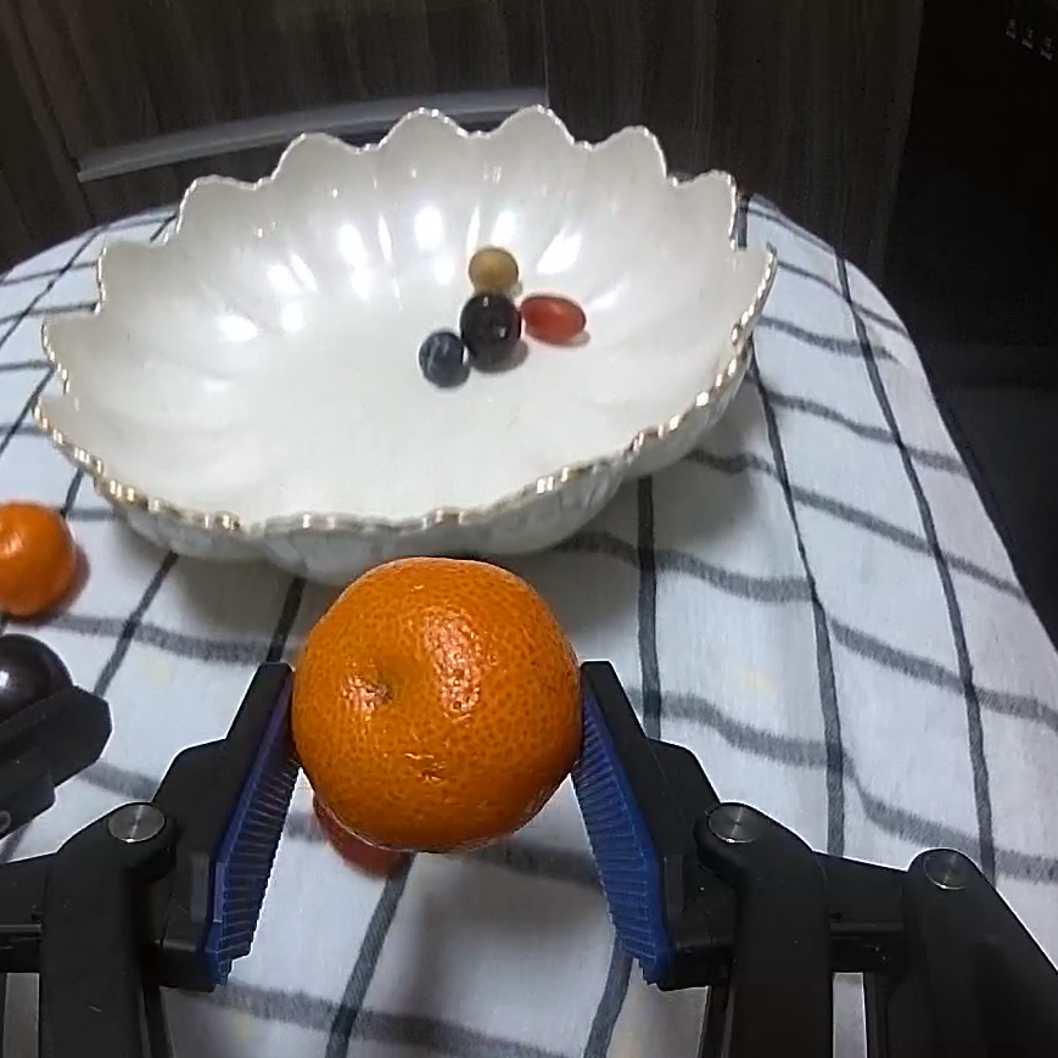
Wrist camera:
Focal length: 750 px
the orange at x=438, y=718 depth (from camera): 96mm
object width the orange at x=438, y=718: 42mm
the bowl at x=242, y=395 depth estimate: 324mm
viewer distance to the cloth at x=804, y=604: 204mm
